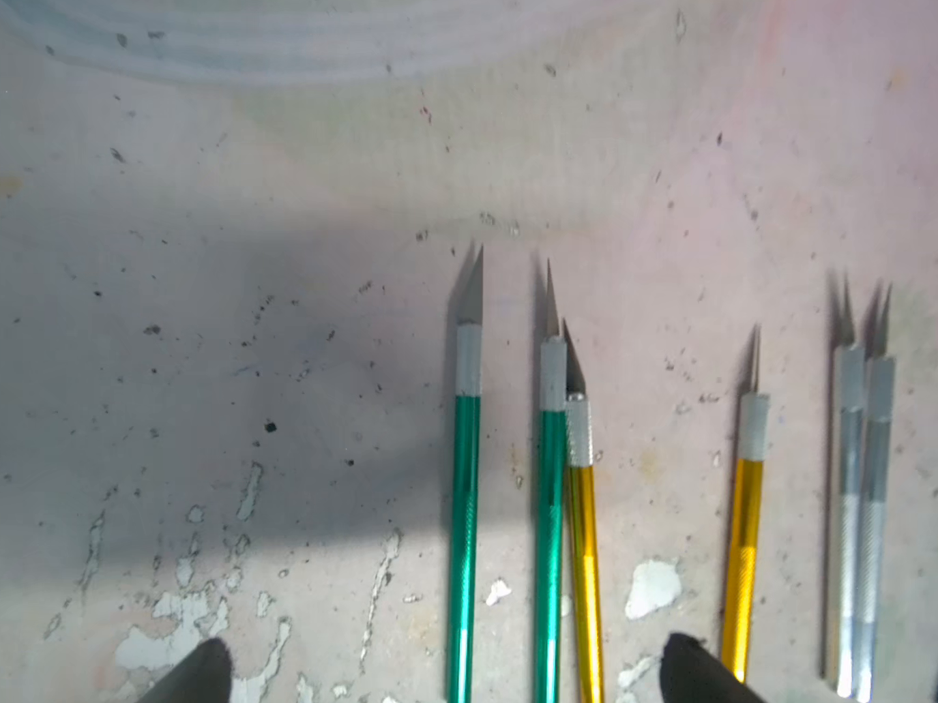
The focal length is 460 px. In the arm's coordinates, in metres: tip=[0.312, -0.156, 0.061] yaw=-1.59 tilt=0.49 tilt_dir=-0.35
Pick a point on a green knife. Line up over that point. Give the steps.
Green knife: pixel (464, 513)
Going straight down, the gripper lands at: (420, 556)
Offset right in the image ≈ 0.014 m
Offset up in the image ≈ 0.012 m
Image right, in the arm's axes = (cos(yaw), sin(yaw)) = (cos(-1.59), sin(-1.59)) = (-0.019, -1.000)
Image up, in the arm's axes = (-sin(yaw), cos(yaw)) = (1.000, -0.019)
Move = offset right × image right + offset up × image up = 0.014 × (-0.019, -1.000) + 0.012 × (1.000, -0.019) = (0.012, -0.014) m
Goal = tip + move = (0.312, -0.156) + (0.012, -0.014) = (0.324, -0.170) m
Length of the move = √(0.012² + (-0.014)²) = 0.018 m
Already lined up (within 0.02 m)? 0.018 < 0.02, so yes
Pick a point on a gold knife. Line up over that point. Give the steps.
Gold knife: pixel (742, 533)
Going straight down, the gripper lands at: (420, 556)
Offset right in the image ≈ 0.108 m
Offset up in the image ≈ 0.003 m
Image right, in the arm's axes = (cos(yaw), sin(yaw)) = (cos(-1.59), sin(-1.59)) = (-0.019, -1.000)
Image up, in the arm's axes = (-sin(yaw), cos(yaw)) = (1.000, -0.019)
Move = offset right × image right + offset up × image up = 0.108 × (-0.019, -1.000) + 0.003 × (1.000, -0.019) = (0.001, -0.108) m
Goal = tip + move = (0.312, -0.156) + (0.001, -0.108) = (0.313, -0.264) m
Length of the move = √(0.001² + (-0.108)²) = 0.108 m
Already lined up (within 0.02 m)? 0.108 ≥ 0.02, so no
